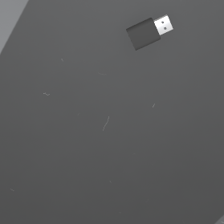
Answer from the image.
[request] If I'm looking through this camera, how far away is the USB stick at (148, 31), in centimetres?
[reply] 38 centimetres
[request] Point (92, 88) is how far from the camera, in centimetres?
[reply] 40 centimetres
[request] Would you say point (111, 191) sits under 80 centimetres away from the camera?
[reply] yes
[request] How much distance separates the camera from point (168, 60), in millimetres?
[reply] 394 millimetres
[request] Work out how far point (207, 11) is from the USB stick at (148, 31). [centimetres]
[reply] 5 centimetres
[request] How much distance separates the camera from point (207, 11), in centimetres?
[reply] 38 centimetres
